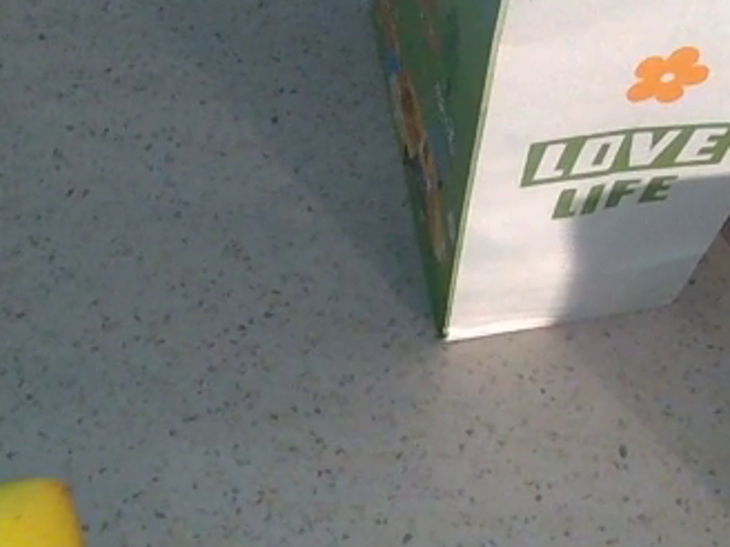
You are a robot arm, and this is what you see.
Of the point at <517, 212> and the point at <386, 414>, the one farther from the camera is the point at <386, 414>.
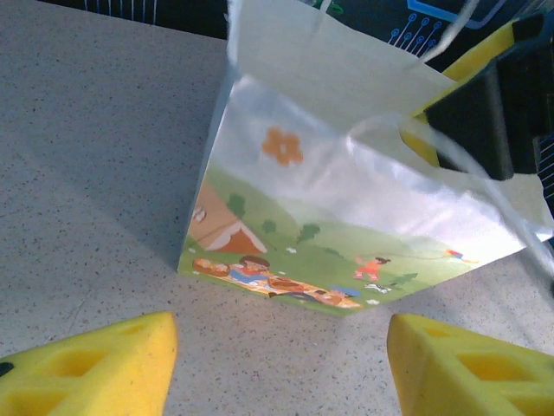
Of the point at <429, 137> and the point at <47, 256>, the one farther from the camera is the point at <47, 256>.
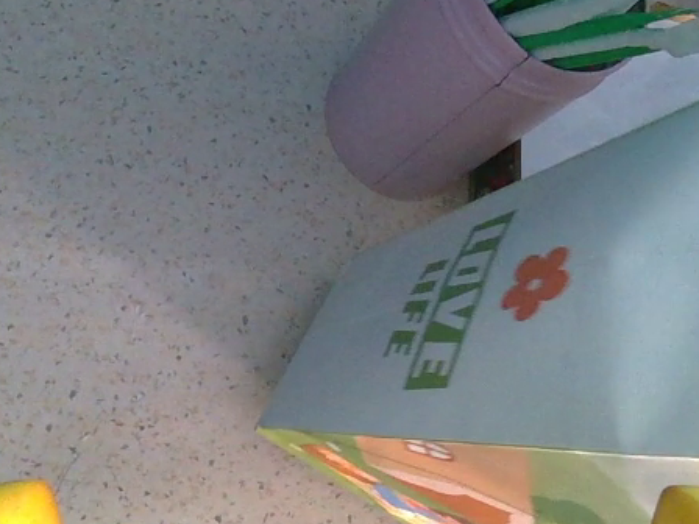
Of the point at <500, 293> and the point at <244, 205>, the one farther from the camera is the point at <244, 205>.
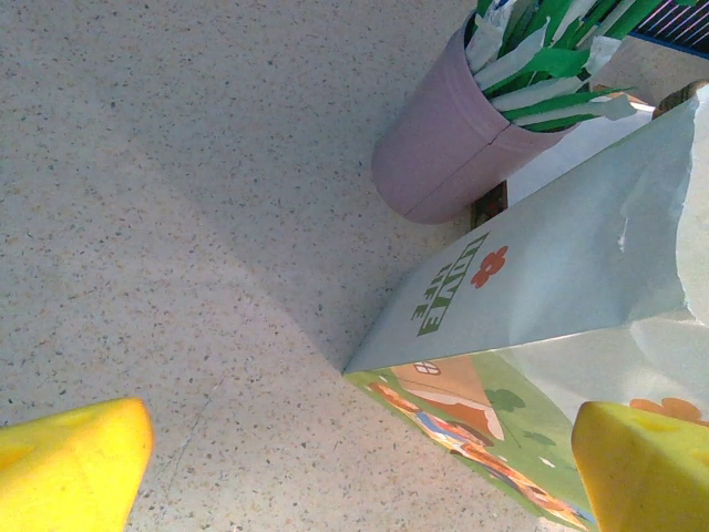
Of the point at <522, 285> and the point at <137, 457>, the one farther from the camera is the point at <522, 285>.
